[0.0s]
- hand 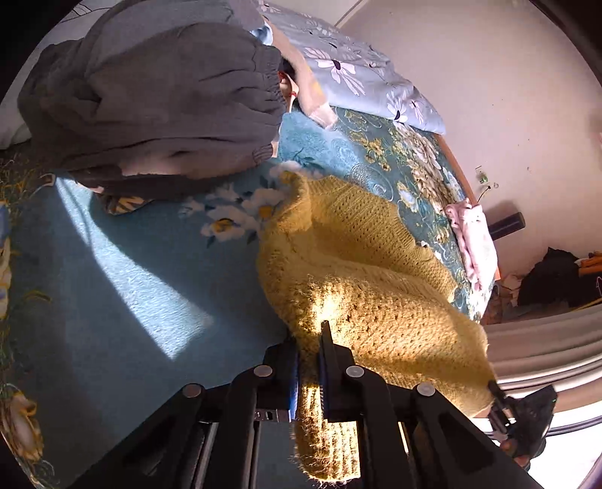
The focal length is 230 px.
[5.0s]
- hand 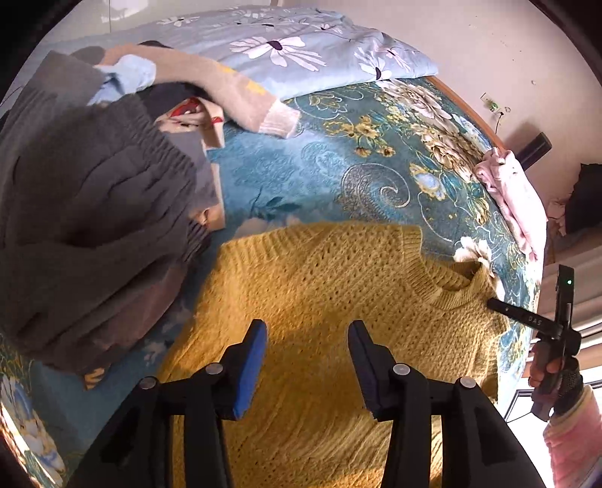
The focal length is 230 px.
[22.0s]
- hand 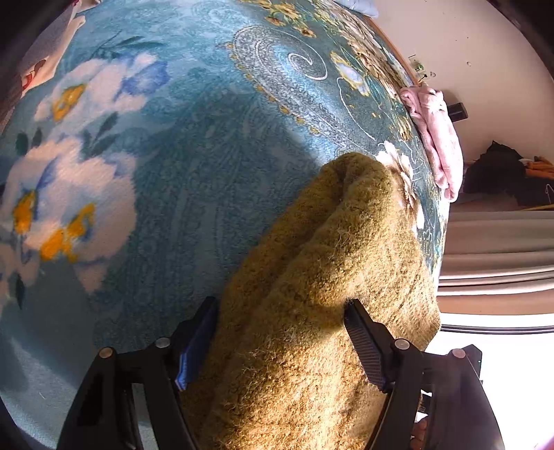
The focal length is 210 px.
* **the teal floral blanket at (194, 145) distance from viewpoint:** 4.4 inches
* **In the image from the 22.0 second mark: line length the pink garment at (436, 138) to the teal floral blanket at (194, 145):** 19.6 inches
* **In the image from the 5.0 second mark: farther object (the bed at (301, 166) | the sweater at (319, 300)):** the bed
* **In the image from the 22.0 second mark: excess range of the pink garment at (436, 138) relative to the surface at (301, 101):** 7.0 inches
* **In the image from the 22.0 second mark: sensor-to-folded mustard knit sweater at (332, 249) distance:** 4.0 inches
